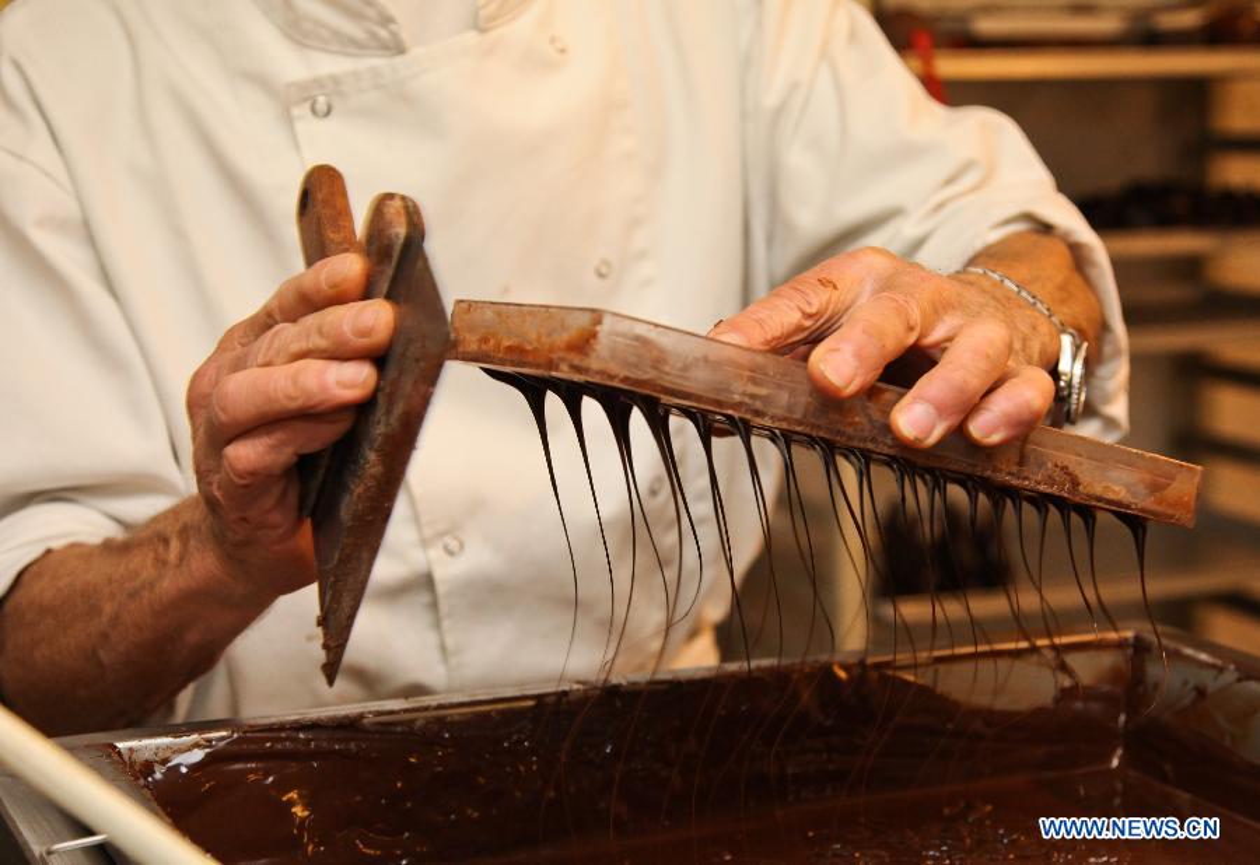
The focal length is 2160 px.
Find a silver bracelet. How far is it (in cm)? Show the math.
Location: (1066, 353)
Opposite edges: (987, 268), (1084, 408)
Apparent span = sqrt((1084 - 987)**2 + (408 - 268)**2) = 170 px
True span ~ 6.3 cm
Depth = focal length * true span / apparent span = 2160 * 6.3 / 170 = 80.0 cm
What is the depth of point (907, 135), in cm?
96.7
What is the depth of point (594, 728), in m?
0.75
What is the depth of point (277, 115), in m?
0.86
